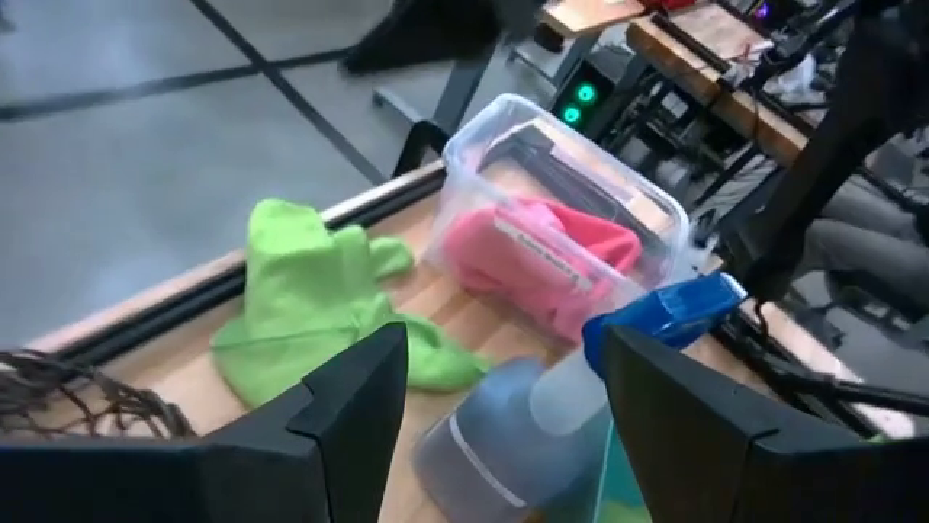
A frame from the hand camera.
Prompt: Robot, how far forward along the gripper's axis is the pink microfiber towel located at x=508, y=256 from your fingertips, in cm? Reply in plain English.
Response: Roughly 34.7 centimetres ahead of the tips.

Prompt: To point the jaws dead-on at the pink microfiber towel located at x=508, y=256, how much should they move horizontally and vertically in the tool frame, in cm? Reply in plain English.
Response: Move the gripper 2.9 centimetres right and 9.6 centimetres down.

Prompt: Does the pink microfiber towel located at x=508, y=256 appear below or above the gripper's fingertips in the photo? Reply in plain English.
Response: The pink microfiber towel located at x=508, y=256 appears above the gripper's fingertips in the photo.

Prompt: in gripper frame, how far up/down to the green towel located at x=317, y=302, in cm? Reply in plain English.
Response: In gripper coordinates, the vertical correction needed to align with the green towel located at x=317, y=302 is 11.8 centimetres down.

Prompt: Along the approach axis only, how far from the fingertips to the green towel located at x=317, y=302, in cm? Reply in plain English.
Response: Roughly 28.4 centimetres ahead of the tips.

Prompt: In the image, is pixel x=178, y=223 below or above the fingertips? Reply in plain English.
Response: In the image, pixel x=178, y=223 is above the fingertips.

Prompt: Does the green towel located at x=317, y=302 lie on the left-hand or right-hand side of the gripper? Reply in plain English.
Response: Hmm, left.

